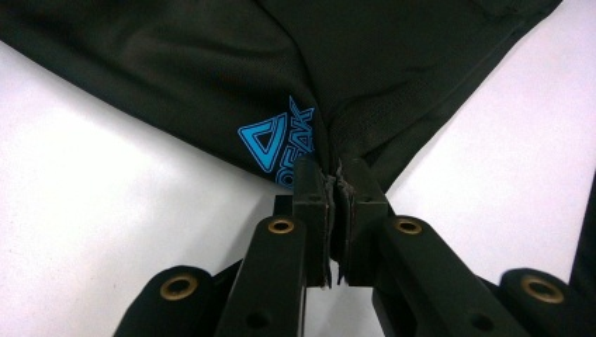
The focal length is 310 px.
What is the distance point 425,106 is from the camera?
0.137 meters

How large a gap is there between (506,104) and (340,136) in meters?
0.089

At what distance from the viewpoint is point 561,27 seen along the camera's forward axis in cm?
16.5

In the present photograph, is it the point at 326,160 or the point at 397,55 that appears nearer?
the point at 326,160

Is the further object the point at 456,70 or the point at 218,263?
the point at 456,70

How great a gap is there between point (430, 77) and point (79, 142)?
16.1 centimetres

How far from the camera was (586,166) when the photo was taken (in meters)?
0.133

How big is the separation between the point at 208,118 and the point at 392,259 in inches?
3.40

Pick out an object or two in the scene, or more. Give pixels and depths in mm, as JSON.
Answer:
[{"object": "blue logo", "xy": [271, 141], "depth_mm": 113}]

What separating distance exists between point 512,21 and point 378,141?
0.109 m

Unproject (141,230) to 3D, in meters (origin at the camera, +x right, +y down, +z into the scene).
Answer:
(-0.060, 0.024, 0.116)

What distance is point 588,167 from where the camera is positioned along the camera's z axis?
0.437 ft

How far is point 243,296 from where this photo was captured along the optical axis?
0.052 meters

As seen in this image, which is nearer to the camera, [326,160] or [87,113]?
[326,160]

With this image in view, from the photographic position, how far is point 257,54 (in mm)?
135

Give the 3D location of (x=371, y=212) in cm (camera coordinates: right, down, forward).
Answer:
(1.8, 1.1, 7.6)

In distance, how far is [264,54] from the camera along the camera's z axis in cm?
13.6

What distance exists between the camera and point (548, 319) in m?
0.051
